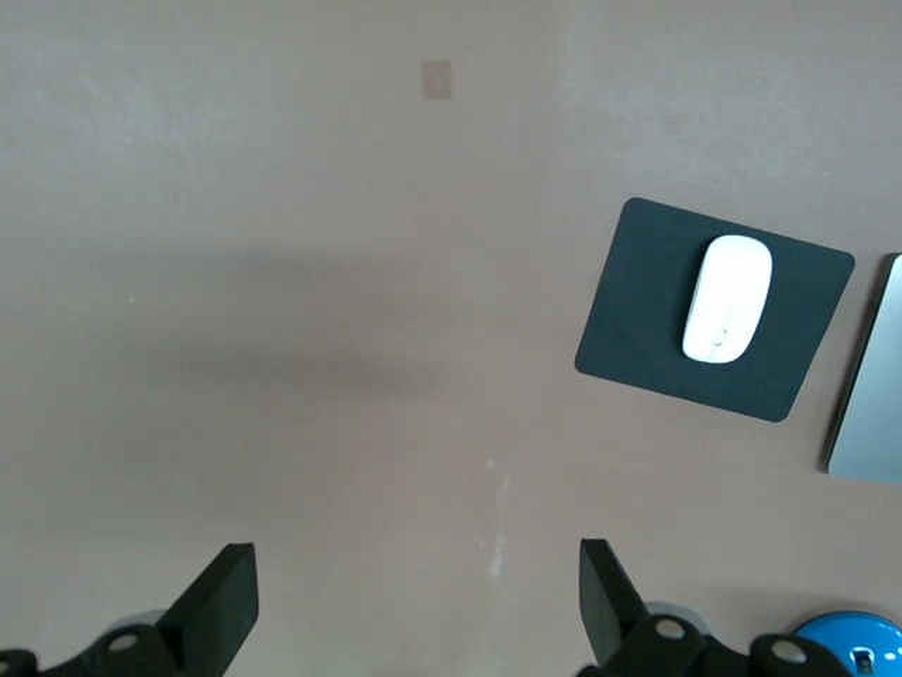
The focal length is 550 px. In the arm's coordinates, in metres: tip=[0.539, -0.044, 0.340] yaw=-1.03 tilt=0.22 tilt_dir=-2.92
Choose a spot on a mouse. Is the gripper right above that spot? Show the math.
Mouse: pixel (737, 264)
Going straight down, the gripper lands at: (470, 302)
Gap right in the image ≈ 0.223 m
Gap up in the image ≈ 0.036 m
Image right, in the arm's axes = (cos(yaw), sin(yaw)) = (cos(-1.03), sin(-1.03)) = (0.515, -0.857)
Image up, in the arm's axes = (-sin(yaw), cos(yaw)) = (0.857, 0.515)
Move = gap right · image right + gap up · image up = 0.223 · (0.515, -0.857) + 0.036 · (0.857, 0.515) = (0.146, -0.173) m
Target = tip + move = (0.539, -0.044) + (0.146, -0.173) = (0.685, -0.217) m
Length of the move = √(0.146² + (-0.173)²) = 0.226 m
Lined up (within 0.02 m)? 0.226 ≥ 0.02, so no
